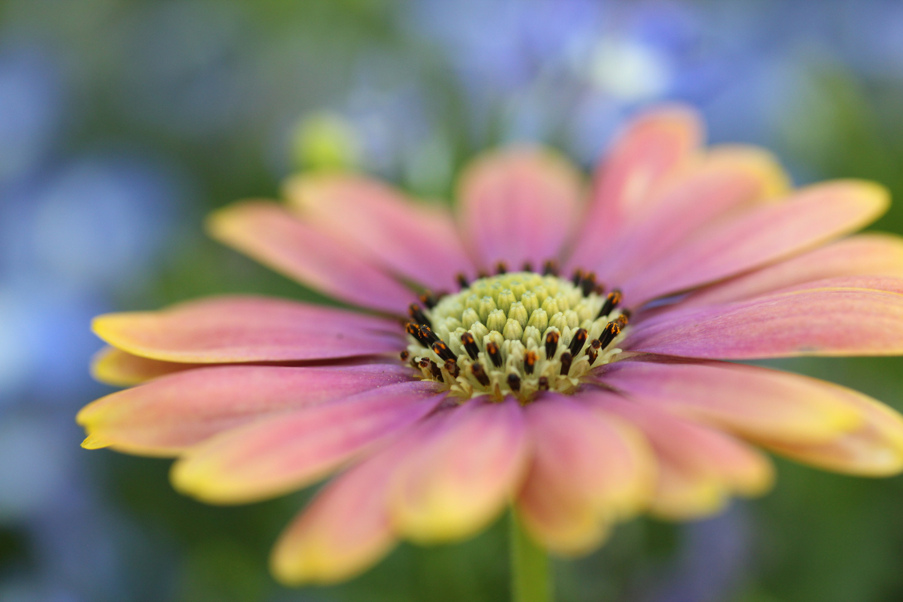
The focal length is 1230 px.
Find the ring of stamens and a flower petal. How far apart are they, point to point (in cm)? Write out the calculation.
Ring of stamens: at (515, 333), depth ~ 9.0 cm
Flower petal: at (219, 402), depth ~ 7.4 cm
Difference across the image ~ 1.9 cm
Depth difference = 9.0 - 7.4 = 1.6 cm
Total distance = sqrt(difference across the image**2 + depth difference**2) = sqrt(1.9**2 + 1.6**2) = 2.5 cm
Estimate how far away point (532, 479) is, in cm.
6.7
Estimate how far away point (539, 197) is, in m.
0.109
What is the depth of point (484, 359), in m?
0.088
